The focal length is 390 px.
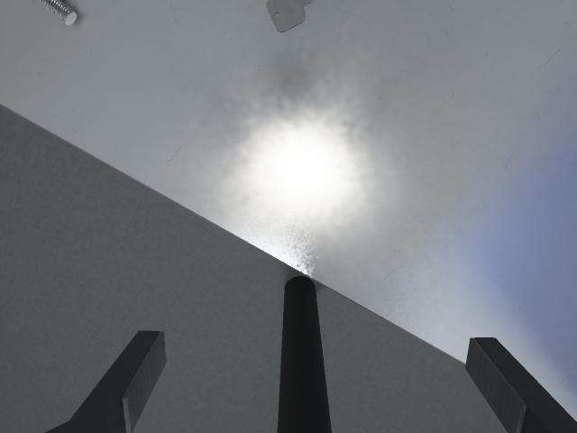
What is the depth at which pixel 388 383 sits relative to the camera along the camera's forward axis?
120.6 centimetres

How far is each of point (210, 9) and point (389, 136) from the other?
18.0cm

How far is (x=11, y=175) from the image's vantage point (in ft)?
3.368

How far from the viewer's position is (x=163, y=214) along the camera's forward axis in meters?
1.053

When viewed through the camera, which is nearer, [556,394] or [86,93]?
[86,93]

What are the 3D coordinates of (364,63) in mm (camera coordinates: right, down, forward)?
(63, -126, 318)

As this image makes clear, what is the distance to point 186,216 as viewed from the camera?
3.458 feet

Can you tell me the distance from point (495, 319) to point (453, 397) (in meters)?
1.002

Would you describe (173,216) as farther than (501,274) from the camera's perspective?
Yes

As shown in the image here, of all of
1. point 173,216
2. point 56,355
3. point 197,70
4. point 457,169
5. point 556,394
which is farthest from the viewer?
point 56,355

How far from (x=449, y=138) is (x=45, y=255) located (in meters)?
1.135

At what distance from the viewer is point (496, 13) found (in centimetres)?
30.6

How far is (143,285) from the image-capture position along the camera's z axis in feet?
3.665

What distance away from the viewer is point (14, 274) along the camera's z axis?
43.80 inches

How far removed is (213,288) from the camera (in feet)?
3.663

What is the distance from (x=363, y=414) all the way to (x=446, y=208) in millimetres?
1100

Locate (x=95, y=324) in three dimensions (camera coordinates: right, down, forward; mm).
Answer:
(-578, 322, 1157)
